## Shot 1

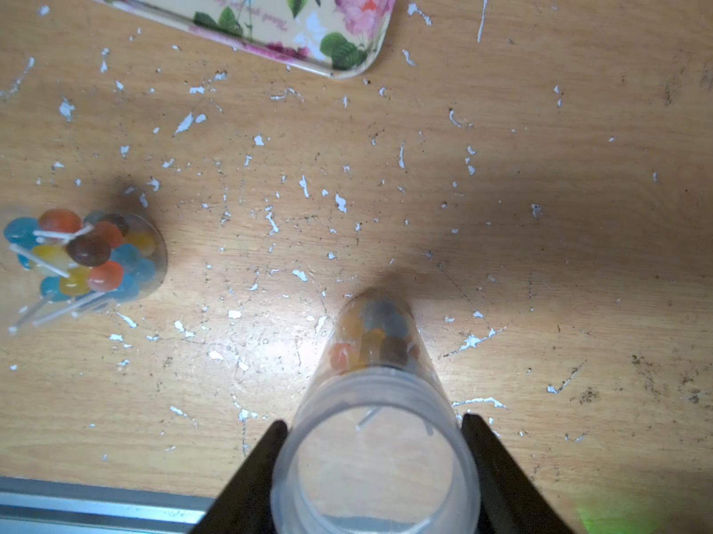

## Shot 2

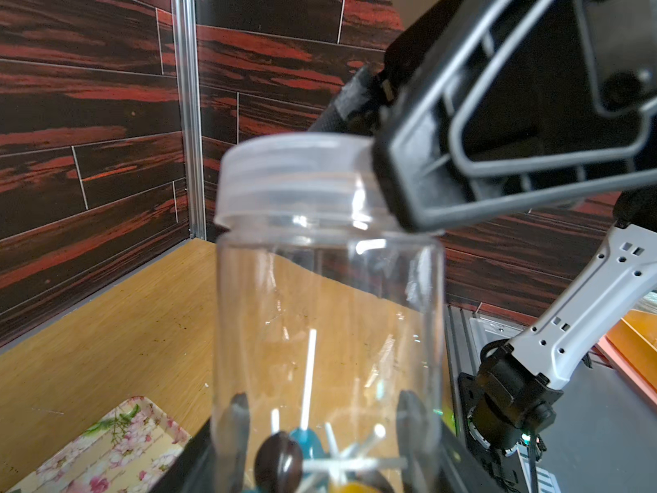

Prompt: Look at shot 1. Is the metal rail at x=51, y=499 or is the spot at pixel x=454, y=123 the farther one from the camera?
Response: the metal rail at x=51, y=499

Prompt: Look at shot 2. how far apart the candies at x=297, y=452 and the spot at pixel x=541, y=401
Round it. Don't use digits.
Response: forty-two centimetres

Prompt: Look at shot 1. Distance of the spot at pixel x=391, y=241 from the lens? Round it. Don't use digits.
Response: nineteen centimetres

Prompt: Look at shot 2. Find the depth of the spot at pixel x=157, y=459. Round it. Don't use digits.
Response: thirty-three centimetres

